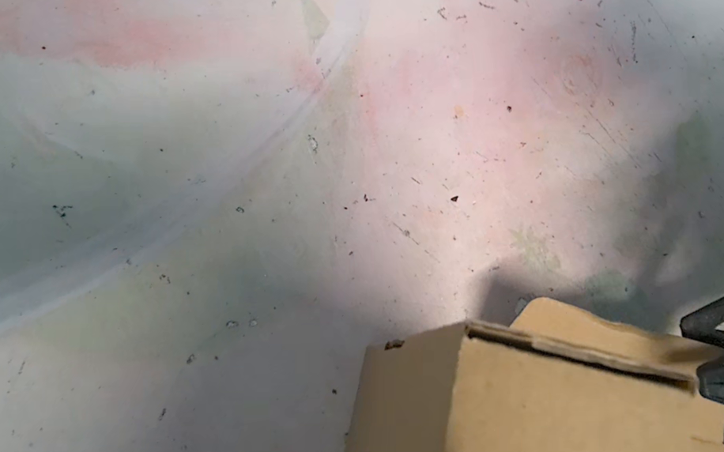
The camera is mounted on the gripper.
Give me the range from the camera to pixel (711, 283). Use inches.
12.7
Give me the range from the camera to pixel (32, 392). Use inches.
8.4
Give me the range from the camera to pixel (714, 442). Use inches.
8.7
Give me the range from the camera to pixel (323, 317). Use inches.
9.8
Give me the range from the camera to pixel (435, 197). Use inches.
10.9
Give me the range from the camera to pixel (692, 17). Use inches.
14.2
